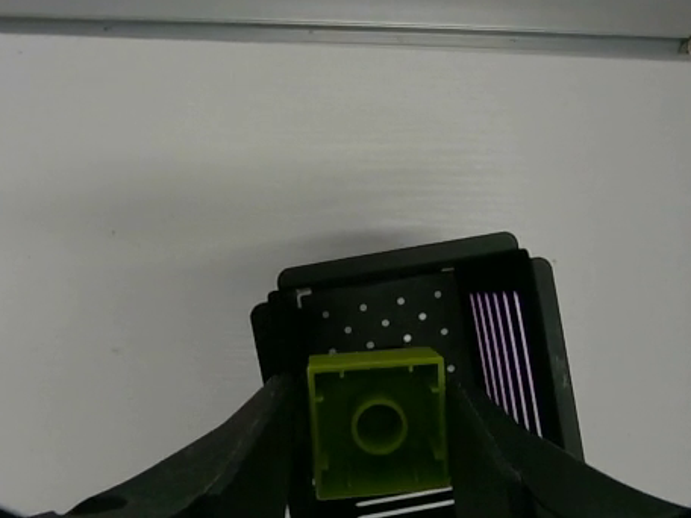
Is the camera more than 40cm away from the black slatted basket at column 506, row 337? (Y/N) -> N
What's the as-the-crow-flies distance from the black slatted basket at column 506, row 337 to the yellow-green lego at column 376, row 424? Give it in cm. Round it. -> 8
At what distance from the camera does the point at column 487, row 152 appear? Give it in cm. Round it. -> 27
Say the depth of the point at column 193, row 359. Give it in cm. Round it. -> 27
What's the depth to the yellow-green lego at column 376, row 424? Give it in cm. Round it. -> 14
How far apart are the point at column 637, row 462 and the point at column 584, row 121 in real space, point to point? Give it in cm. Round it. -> 16
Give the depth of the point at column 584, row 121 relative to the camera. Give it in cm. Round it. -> 27
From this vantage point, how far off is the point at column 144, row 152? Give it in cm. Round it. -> 27
